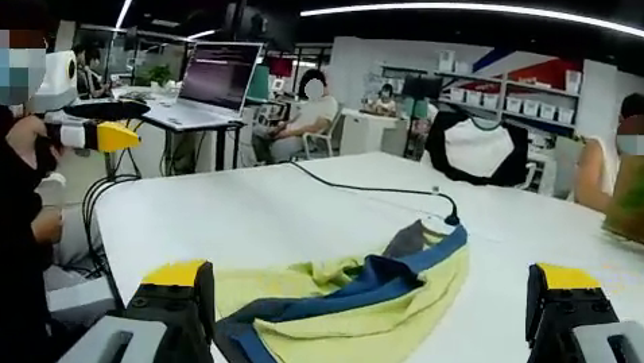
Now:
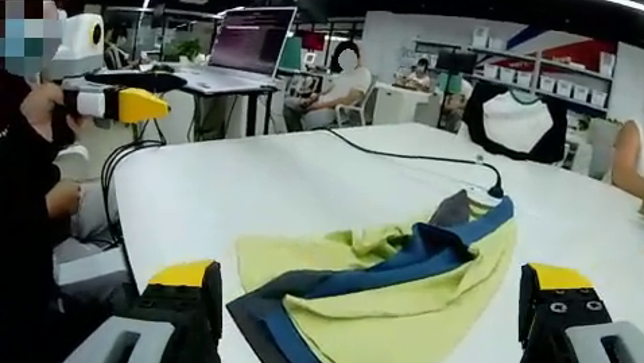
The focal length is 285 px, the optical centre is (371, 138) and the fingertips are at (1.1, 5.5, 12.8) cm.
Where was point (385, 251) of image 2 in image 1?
[342, 280]
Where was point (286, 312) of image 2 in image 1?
[256, 333]
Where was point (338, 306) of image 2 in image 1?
[301, 328]
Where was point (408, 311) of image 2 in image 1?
[361, 332]
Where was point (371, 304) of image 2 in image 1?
[328, 326]
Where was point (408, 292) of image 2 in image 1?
[362, 315]
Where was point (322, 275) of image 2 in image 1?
[286, 302]
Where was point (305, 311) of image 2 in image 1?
[272, 332]
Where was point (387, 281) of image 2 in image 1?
[343, 306]
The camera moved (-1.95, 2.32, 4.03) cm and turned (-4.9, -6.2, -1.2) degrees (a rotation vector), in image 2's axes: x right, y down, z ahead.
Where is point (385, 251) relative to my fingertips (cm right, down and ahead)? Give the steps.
Match in image 1: (342, 280)
Lens distortion: too large to triangulate
Estimated depth ≈ 29.6 cm
Right of the camera ≈ 1.6 cm
Down from the camera ≈ 12.5 cm
Offset = (right, down, depth) - fingertips = (1.6, 12.5, 29.6) - (1.1, 5.5, 12.8) = (0.5, 7.0, 16.8) cm
Would closing now pinch that exact spot? no
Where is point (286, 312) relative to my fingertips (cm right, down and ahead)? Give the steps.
Match in image 1: (256, 333)
Lens distortion: too large to triangulate
Estimated depth ≈ 19.5 cm
Right of the camera ≈ -7.0 cm
Down from the camera ≈ 14.3 cm
Offset = (right, down, depth) - fingertips = (-7.0, 14.3, 19.5) - (1.1, 5.5, 12.8) = (-8.1, 8.8, 6.7) cm
Would closing now pinch that exact spot? no
